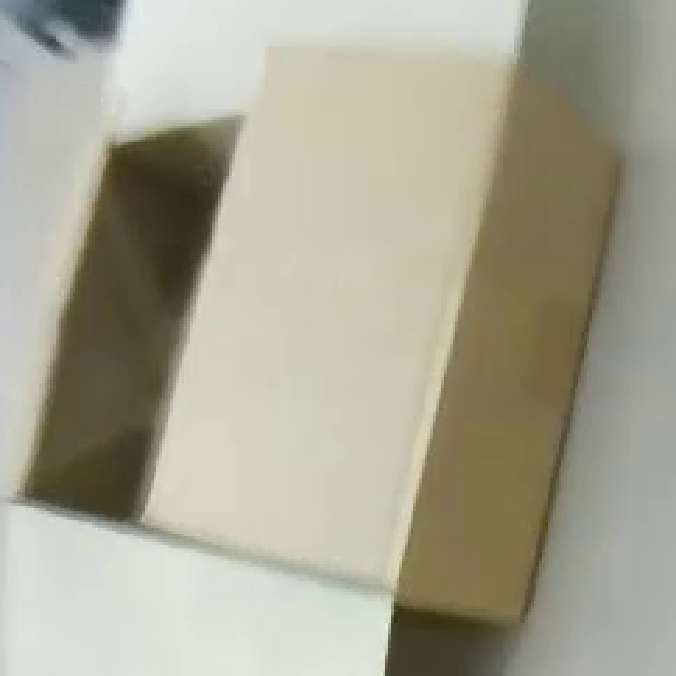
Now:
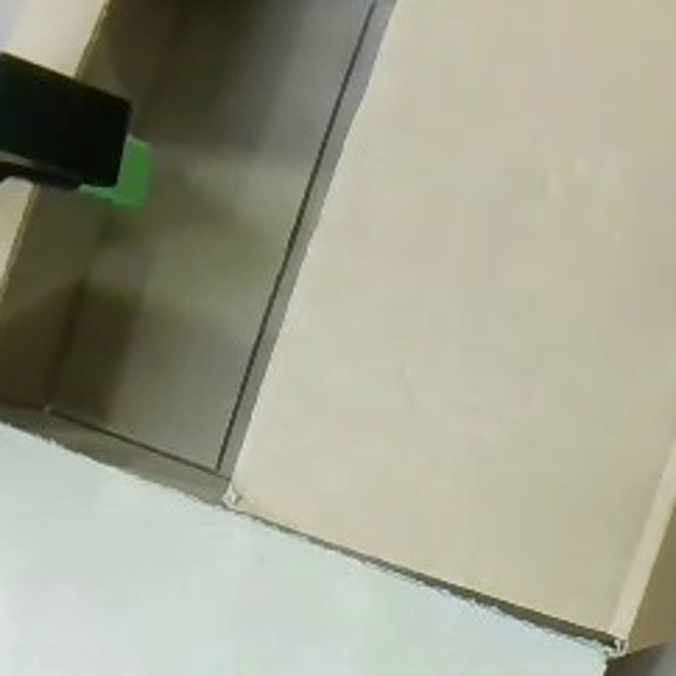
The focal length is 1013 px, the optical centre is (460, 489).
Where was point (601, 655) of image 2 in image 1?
[390, 603]
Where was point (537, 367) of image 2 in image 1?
[323, 410]
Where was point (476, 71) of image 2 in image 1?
[276, 225]
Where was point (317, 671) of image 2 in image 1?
[239, 652]
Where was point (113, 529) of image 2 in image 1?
[127, 578]
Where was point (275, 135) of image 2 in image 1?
hidden
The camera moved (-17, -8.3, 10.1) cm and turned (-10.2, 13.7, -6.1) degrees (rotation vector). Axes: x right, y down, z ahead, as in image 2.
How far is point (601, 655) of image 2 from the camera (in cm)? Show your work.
Same point in image 1: (390, 603)
Lens distortion: small
Corrected for the turn = (390, 603) rotated by (10.2, -13.7, 6.1) degrees = (136, 401)
Disparity in x = 136 - 601 = -465 px
Pixels from centre = 136 - 460 = -324 px
Depth = (focal length * move right - pixels from centre * move ahead) / disparity = (1013 * (-17) - (-324) * 10.1) / (-465) = (-17221 - (-3272.4)) / (-465) = -13948.6 / (-465) = 30.0 cm
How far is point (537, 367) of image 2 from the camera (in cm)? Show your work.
Same point in image 1: (323, 410)
Lens distortion: small
Corrected for the turn = (323, 410) rotated by (10.2, -13.7, 6.1) degrees = (74, 183)
Disparity in x = 74 - 537 = -463 px
Pixels from centre = 74 - 460 = -386 px
Depth = (focal length * move right - pixels from centre * move ahead) / disparity = (1013 * (-17) - (-386) * 10.1) / (-463) = (-17221 - (-3898.6)) / (-463) = -13322.4 / (-463) = 28.8 cm
